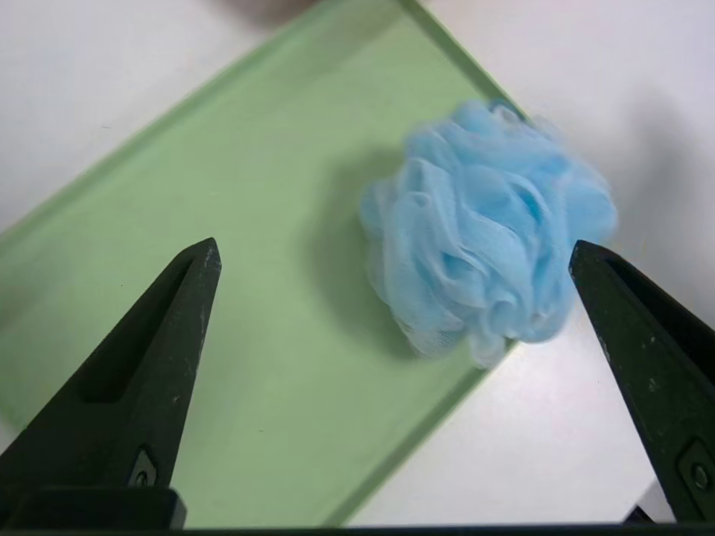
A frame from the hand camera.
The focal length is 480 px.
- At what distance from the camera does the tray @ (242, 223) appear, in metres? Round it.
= 0.32
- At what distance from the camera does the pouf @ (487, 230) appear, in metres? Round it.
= 0.23
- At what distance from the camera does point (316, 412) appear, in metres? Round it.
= 0.31
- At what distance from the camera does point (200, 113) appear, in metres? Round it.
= 0.33
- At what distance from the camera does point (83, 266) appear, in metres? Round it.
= 0.30
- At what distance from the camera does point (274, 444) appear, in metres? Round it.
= 0.30
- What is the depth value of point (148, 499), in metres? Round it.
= 0.06
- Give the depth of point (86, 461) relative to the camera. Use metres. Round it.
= 0.07
